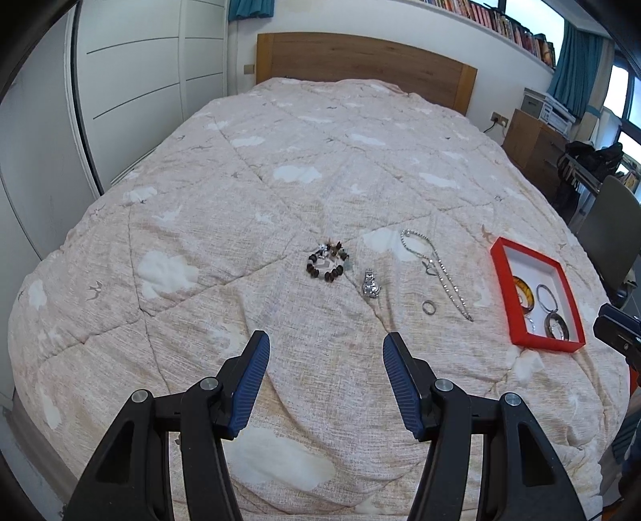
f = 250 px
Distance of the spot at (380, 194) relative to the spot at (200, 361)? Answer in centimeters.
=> Approximately 42.1 centimeters.
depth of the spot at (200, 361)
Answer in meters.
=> Approximately 0.235 meters.
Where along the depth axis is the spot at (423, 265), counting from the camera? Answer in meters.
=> Approximately 0.349 meters.
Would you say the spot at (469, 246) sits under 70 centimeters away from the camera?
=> Yes.
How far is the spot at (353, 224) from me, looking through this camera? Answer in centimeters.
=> Approximately 39.4 centimeters.
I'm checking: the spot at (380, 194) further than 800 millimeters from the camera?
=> No.
